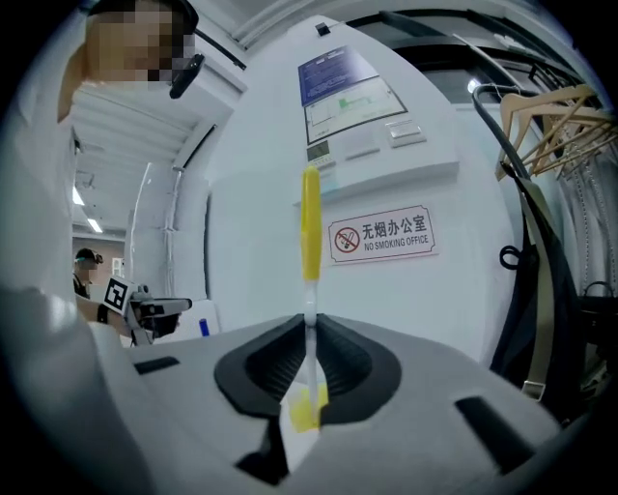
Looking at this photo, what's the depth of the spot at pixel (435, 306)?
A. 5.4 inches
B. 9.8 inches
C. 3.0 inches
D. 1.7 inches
B.
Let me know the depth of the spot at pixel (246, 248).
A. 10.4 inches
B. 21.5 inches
B.
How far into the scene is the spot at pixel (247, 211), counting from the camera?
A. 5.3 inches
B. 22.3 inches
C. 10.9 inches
B.
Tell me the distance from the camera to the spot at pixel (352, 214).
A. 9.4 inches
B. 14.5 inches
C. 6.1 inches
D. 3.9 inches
B.
